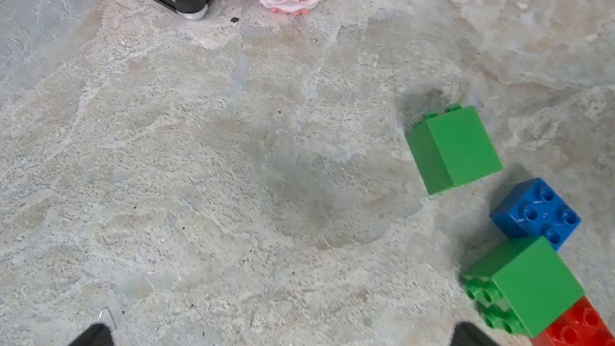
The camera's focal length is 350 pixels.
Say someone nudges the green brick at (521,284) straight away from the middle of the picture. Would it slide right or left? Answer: right
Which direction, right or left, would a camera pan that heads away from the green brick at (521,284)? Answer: left
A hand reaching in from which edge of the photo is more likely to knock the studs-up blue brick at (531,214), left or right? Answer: right
